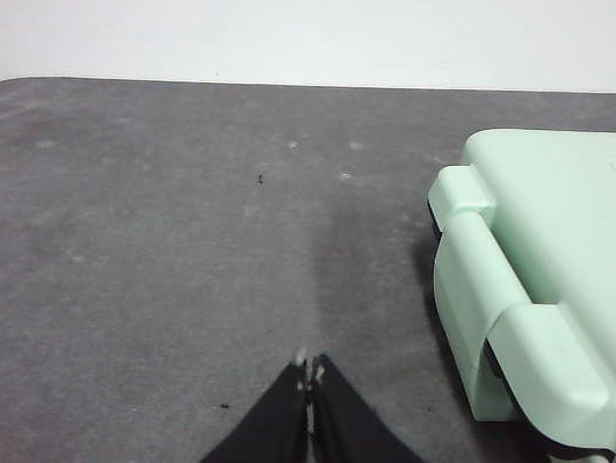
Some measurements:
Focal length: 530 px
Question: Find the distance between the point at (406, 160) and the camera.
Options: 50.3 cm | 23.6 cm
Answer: 50.3 cm

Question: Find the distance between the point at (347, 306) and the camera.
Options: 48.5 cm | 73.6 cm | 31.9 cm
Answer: 31.9 cm

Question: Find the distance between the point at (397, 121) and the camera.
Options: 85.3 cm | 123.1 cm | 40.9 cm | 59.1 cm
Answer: 59.1 cm

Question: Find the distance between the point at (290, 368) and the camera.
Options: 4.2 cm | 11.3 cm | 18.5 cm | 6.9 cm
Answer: 11.3 cm

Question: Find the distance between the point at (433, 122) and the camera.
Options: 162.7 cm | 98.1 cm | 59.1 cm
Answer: 59.1 cm

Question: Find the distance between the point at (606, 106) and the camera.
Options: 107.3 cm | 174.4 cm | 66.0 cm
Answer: 66.0 cm

